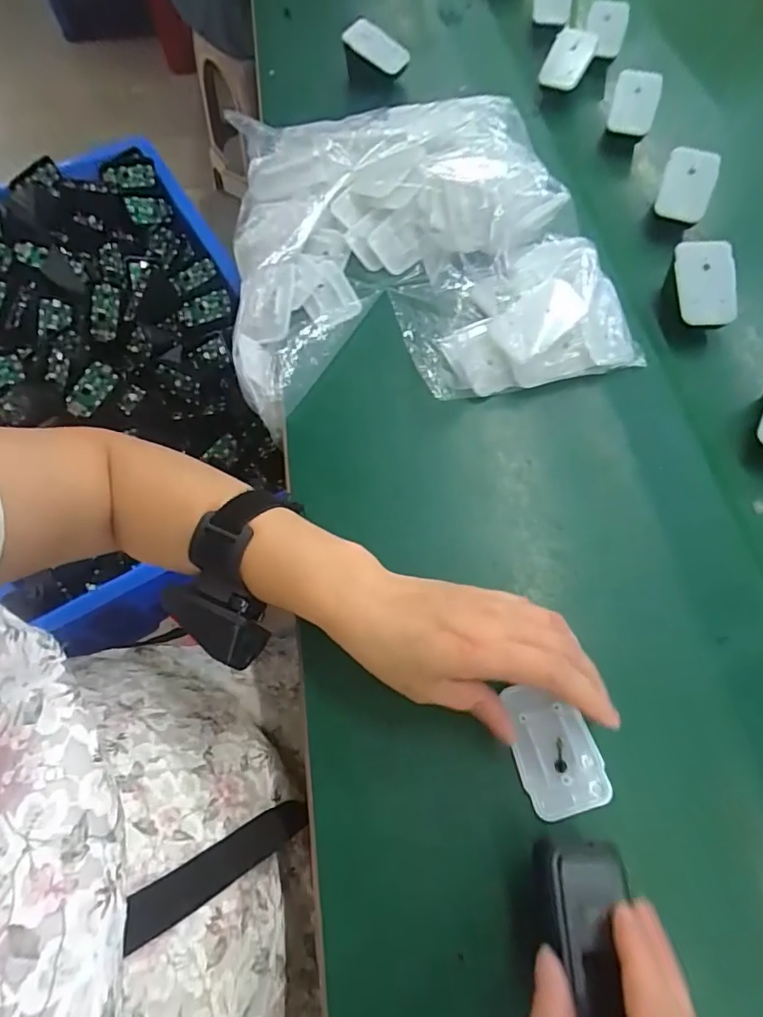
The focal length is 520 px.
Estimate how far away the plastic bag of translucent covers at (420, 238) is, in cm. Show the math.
Edges: (233, 352), (643, 352)
True size ~ 34.5 cm
Size in the image = 643 - 233 = 410 px
Distance = focal length * true size / size in the image = 520 * 34.5 / 410 = 43.8 cm
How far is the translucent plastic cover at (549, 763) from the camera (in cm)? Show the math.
Edges: (523, 686), (567, 819)
True size ~ 7.9 cm
Size in the image = sqrt((567 - 523)**2 + (819 - 686)**2) = 140 px
Distance = focal length * true size / size in the image = 520 * 7.9 / 140 = 29.3 cm
